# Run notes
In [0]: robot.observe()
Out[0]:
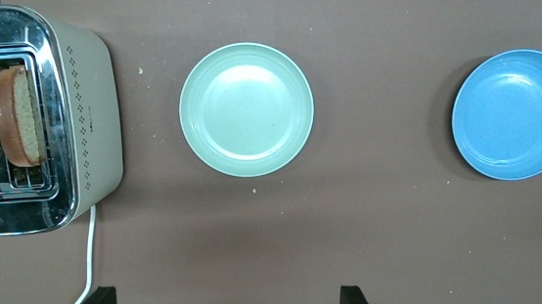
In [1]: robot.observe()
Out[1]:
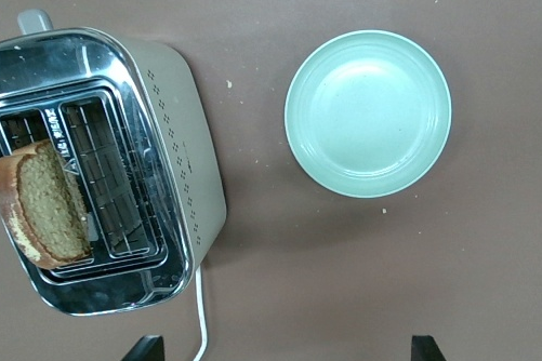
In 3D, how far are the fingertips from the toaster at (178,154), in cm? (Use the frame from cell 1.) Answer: 26.4 cm
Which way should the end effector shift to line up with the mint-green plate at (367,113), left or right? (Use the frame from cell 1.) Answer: right
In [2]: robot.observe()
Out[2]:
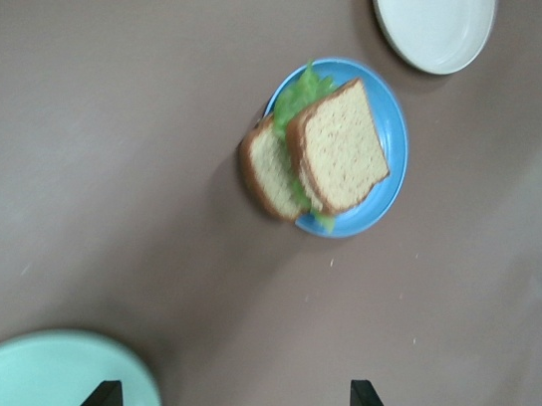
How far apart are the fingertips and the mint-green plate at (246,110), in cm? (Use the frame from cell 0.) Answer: 43.6 cm
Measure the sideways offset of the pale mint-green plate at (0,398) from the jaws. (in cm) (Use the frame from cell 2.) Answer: 22.9 cm left
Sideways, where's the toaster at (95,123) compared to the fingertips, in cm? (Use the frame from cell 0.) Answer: 19.1 cm left
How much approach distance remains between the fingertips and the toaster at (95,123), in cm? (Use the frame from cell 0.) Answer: 32.2 cm
